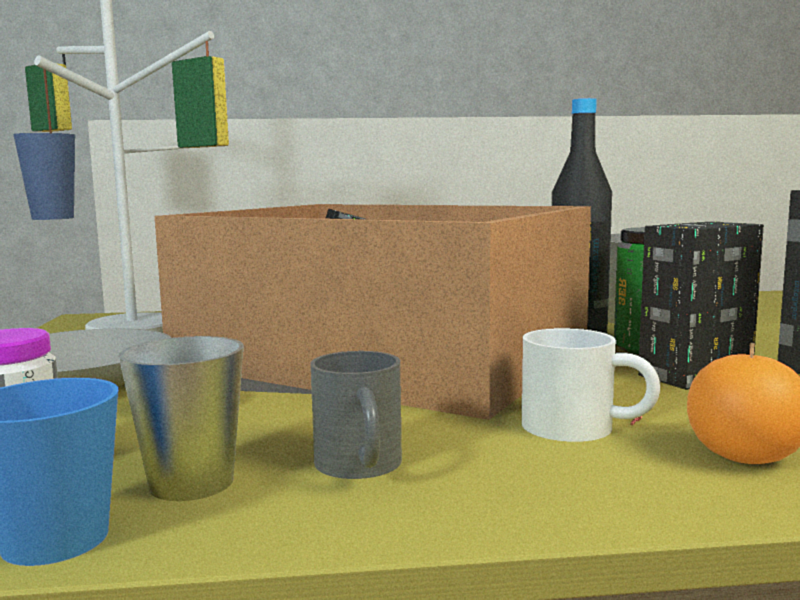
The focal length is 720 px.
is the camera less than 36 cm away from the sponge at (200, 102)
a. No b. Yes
a
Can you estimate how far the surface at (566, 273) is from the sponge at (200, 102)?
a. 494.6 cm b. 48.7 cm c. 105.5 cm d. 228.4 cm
b
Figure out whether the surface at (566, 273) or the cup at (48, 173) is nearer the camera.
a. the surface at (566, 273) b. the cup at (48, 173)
a
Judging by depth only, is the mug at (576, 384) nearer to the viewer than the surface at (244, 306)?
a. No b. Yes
b
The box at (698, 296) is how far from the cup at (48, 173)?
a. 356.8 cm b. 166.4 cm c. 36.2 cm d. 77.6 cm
d
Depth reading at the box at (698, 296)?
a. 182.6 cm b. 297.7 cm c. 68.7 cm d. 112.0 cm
c
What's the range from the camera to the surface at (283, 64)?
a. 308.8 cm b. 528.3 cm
a
